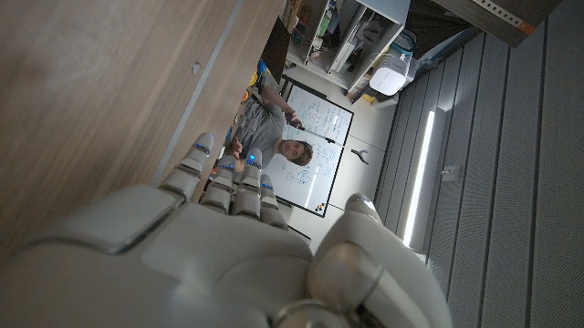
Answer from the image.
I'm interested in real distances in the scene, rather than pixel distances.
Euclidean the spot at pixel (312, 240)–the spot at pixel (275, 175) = 89.4 cm.
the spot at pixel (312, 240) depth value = 239.8 cm.
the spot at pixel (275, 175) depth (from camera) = 208.3 cm.
